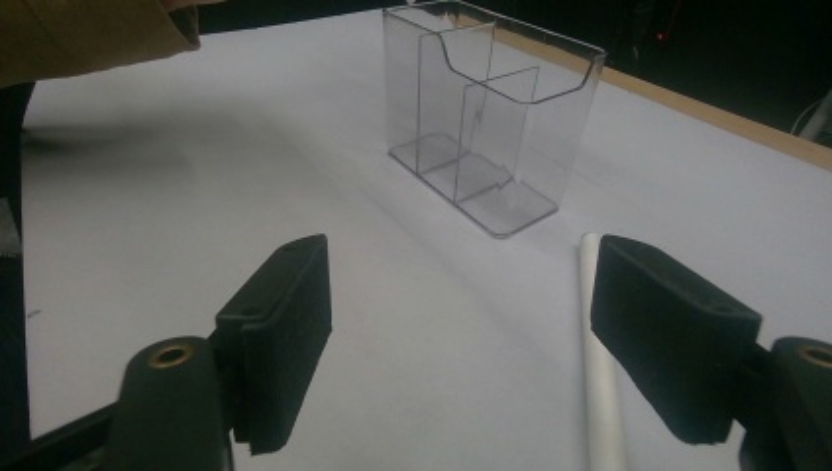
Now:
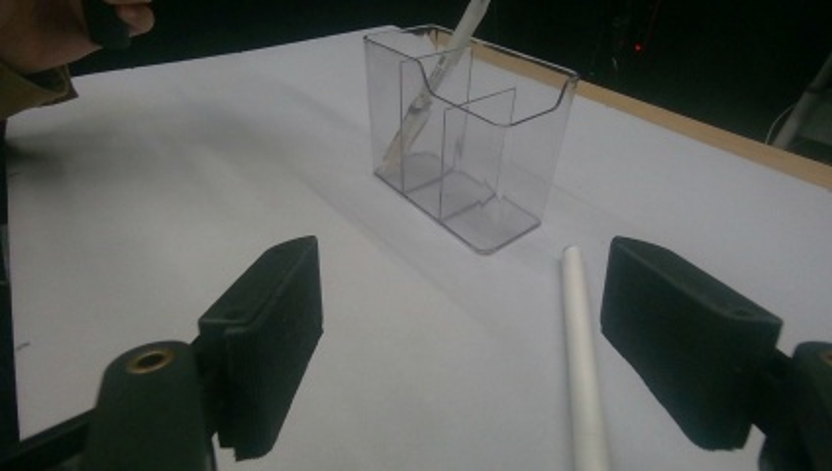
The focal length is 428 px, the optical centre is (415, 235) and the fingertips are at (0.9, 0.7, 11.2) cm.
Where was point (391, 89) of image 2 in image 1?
[409, 64]
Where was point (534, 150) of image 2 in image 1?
[556, 131]
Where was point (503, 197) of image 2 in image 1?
[520, 181]
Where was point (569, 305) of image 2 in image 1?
[586, 292]
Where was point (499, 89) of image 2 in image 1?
[522, 67]
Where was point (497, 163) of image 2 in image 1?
[516, 146]
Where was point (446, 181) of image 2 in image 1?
[462, 163]
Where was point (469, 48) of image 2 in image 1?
[492, 24]
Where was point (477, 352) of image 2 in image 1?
[490, 338]
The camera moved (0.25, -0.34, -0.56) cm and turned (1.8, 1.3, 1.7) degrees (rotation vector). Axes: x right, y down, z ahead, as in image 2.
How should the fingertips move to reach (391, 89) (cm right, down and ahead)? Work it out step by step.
Same point in image 1: (409, 64)
Lens distortion: small
With the camera's turn undone = (409, 64) rotated by (-1.8, -1.3, -1.7) degrees = (395, 80)
Shift in y = 80 − 89 = -9 px, too small to triangulate
Depth ≈ 26.8 cm
Right of the camera = (x − centre x) × depth ÷ focal length = (391 − 415) × 26.8 ÷ 428 = -1.5 cm
Down from the camera = (y − centre y) × depth ÷ focal length = (89 − 235) × 26.8 ÷ 428 = -9.1 cm
From the fingertips = (right, down, depth) − fingertips = (-1.5, -9.1, 26.8) − (0.9, 0.7, 11.2) = (-2.4, -9.8, 15.6) cm
If I closed now, would that point be between the fingertips? no
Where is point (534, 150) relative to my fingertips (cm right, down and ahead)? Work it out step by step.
Same point in image 1: (556, 131)
Lens distortion: small
With the camera's turn undone = (556, 131) rotated by (-1.8, -1.3, -1.7) degrees = (541, 142)
Shift in y = 142 − 150 = -8 px, too small to triangulate
Depth ≈ 23.5 cm
Right of the camera = (x − centre x) × depth ÷ focal length = (534 − 415) × 23.5 ÷ 428 = 6.5 cm
Down from the camera = (y − centre y) × depth ÷ focal length = (150 − 235) × 23.5 ÷ 428 = -4.7 cm
From the fingertips = (right, down, depth) − fingertips = (6.5, -4.7, 23.5) − (0.9, 0.7, 11.2) = (5.6, -5.4, 12.3) cm
If I closed now, would that point be between the fingertips? no
